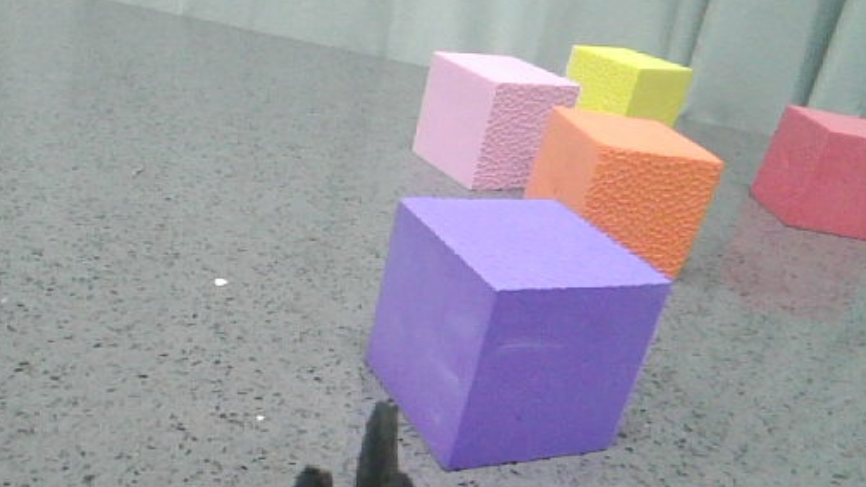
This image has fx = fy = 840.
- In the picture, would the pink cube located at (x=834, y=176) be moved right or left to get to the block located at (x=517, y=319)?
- left
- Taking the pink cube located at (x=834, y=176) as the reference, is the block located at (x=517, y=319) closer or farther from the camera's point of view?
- closer
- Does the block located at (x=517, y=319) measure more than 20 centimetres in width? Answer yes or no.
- no
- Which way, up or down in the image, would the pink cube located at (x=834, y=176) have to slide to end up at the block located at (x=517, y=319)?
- down
